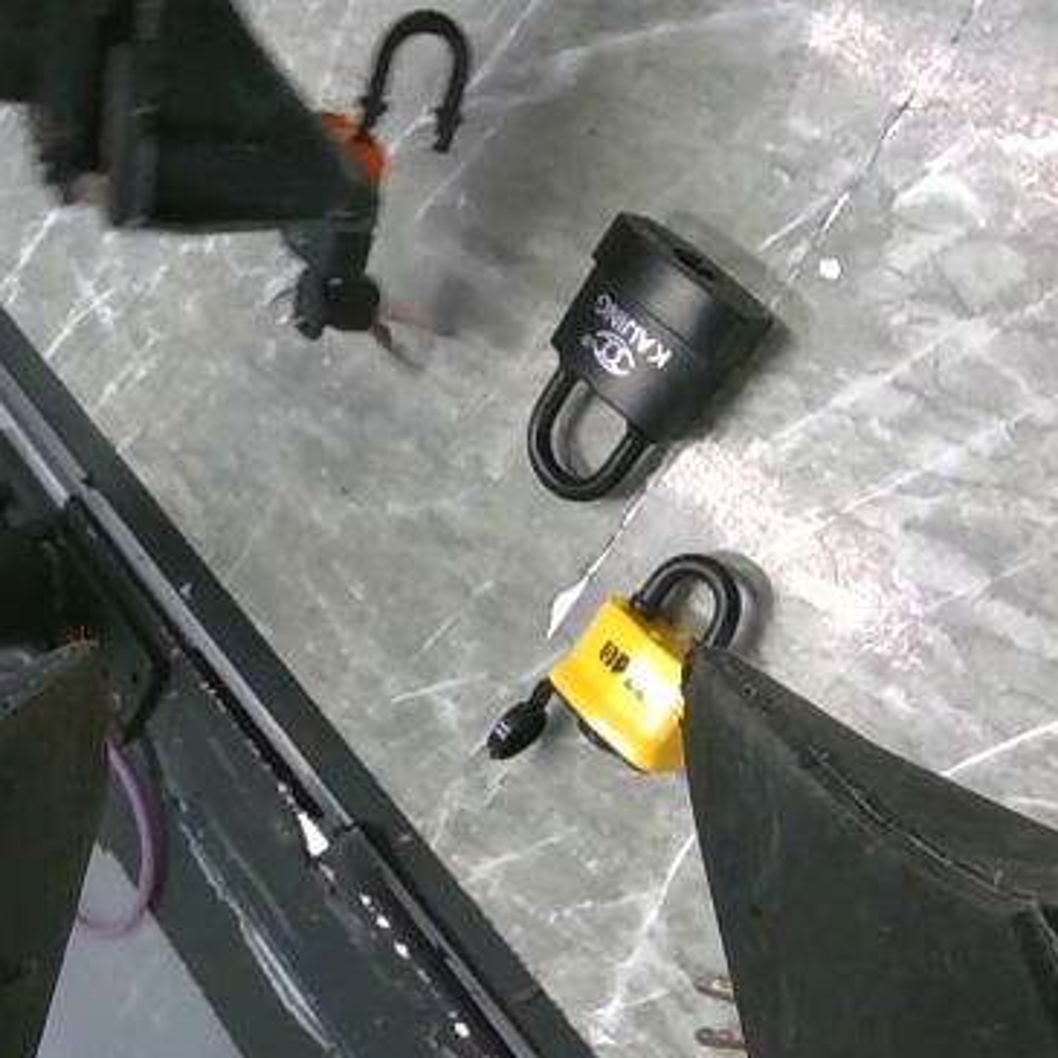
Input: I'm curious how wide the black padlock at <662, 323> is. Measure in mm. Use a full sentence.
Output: The span of the black padlock at <662, 323> from edge to edge is 53 millimeters.
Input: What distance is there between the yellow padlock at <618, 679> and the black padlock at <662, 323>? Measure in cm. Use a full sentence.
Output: Taking depth into account, the yellow padlock at <618, 679> and the black padlock at <662, 323> are 10.8 centimeters apart.
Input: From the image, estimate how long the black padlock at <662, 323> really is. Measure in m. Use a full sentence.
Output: The maximum extent of the black padlock at <662, 323> is roughly 0.088 meters.
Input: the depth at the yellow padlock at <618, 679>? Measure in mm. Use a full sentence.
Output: The distance between the lens and the yellow padlock at <618, 679> is 349 millimeters.
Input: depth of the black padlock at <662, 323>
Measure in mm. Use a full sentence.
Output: In this image, the depth of the black padlock at <662, 323> is roughly 335 millimeters.
